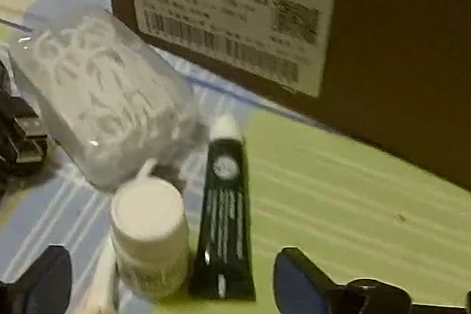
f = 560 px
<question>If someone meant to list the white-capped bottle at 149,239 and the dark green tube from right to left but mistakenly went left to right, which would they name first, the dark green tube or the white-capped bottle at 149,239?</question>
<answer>The white-capped bottle.</answer>
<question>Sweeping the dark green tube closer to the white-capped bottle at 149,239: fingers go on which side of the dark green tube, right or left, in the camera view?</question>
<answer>Right.</answer>
